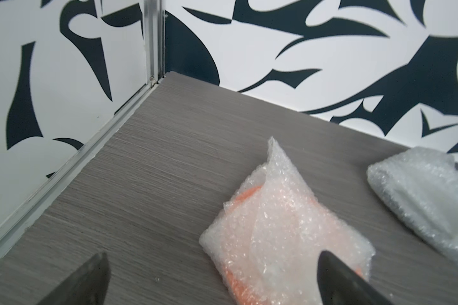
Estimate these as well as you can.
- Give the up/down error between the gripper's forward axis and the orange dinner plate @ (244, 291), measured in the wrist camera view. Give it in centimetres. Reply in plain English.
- In the gripper's frame, the orange dinner plate @ (244, 291) sits relative to its pointing line, up or down, at 10.5 cm down.
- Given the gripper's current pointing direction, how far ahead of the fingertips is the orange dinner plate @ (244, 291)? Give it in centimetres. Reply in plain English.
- The approach-axis offset between the TCP and the orange dinner plate @ (244, 291) is 5.2 cm.
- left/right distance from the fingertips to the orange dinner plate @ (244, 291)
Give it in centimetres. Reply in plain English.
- The side-to-side move that centers the gripper on the orange dinner plate @ (244, 291) is 3.5 cm right.
